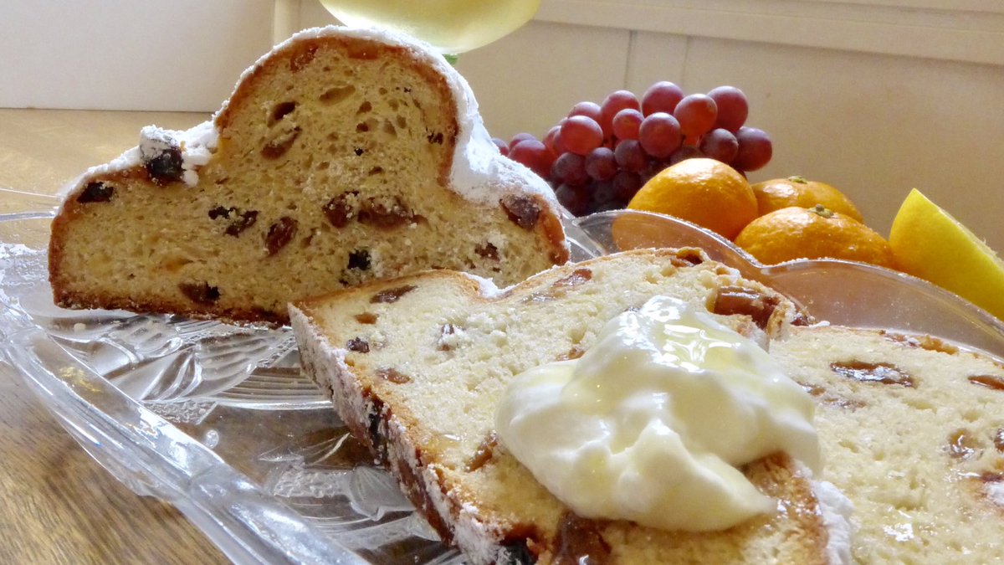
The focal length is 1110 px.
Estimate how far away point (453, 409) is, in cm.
23.9
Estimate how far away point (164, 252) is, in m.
0.31
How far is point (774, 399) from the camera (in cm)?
20.7
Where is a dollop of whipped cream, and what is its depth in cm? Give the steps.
Position in the image: (658, 420)
Opposite edges: (496, 423), (812, 418)
Span in pixels = sqrt((812 - 496)^2 + (423 - 418)^2) = 316 px
Actual span ≈ 5.8 cm
Distance from the camera = focal length * actual span / span in pixels = 1110 * 5.8 / 316 = 20.4 cm
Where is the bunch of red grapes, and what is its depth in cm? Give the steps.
Position in the image: (638, 143)
Opposite edges: (502, 153), (765, 133)
Span in pixels = sqrt((765 - 502)^2 + (153 - 133)^2) = 264 px
Actual span ≈ 10.3 cm
Distance from the camera = focal length * actual span / span in pixels = 1110 * 10.3 / 264 = 43.3 cm
